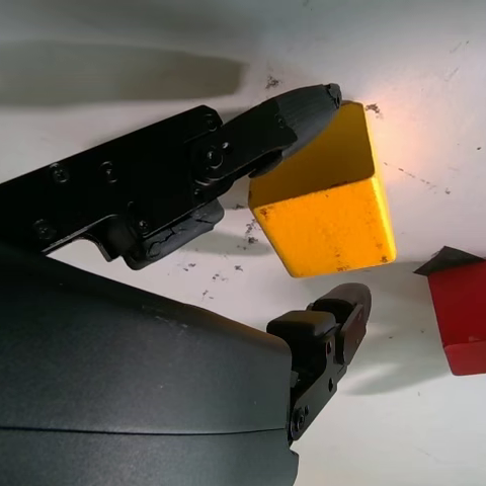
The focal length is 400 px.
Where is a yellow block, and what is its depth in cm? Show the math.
Position in the image: (318, 208)
Endpoints: (254, 211), (379, 180)
Size in the image = √((379 - 254)² + (211 - 180)²) = 129 px
Real size ≈ 4.5 cm
Depth = focal length · real size / size in the image = 400 · 4.5 / 129 = 14.0 cm
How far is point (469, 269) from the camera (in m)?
0.229
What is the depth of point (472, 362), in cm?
22.2
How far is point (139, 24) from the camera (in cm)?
14.4
